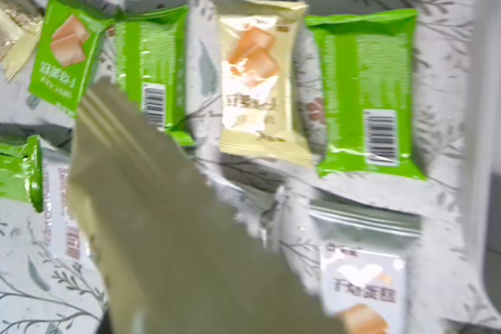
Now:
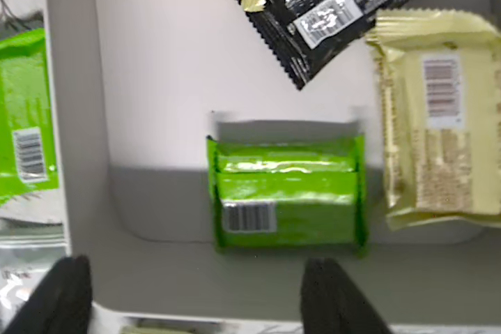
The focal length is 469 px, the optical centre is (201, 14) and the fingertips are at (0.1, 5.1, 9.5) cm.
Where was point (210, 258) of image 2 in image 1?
out of view
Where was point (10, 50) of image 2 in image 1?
[366, 25]
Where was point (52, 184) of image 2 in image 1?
[399, 171]
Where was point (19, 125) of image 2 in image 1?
[372, 104]
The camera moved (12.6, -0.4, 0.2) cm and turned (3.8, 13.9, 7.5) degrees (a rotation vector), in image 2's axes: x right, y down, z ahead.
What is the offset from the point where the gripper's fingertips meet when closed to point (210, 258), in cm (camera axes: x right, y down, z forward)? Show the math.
Match in image 1: out of view, so can't triangulate
Depth by eye ≈ 22.3 cm
Right of the camera ≈ 0.4 cm
Down from the camera ≈ 10.8 cm
From the fingertips = (right, down, depth) - fingertips = (0.4, 10.8, 22.3) - (0.1, 5.1, 9.5) = (0.3, 5.7, 12.8) cm
Between the fingers? no
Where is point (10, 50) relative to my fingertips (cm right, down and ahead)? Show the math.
Match in image 1: (366, 25)
Lens distortion: small
With the camera's turn undone = (366, 25) rotated by (-3.8, -13.9, -7.5) degrees = (249, 42)
Disparity in x = 249 - 10 = 239 px
Pixels from centre = 249 - 201 = 48 px
Depth = (focal length · move right - pixels from centre · move ahead) / disparity = (469 · 12.6 - 48 · 0.2) / 239 = (5909.4 - 9.6) / 239 = 5899.8 / 239 = 24.7 cm
Right of the camera = (x - centre x) · depth / focal length = (10 - 201) · 24.7 / 469 = -10.1 cm
Down from the camera = (y - centre y) · depth / focal length = (50 - 14) · 24.7 / 469 = 1.9 cm
From the fingertips = (right, down, depth) - fingertips = (-10.1, 1.9, 24.7) - (0.1, 5.1, 9.5) = (-10.2, -3.2, 15.2) cm
Between the fingers? no
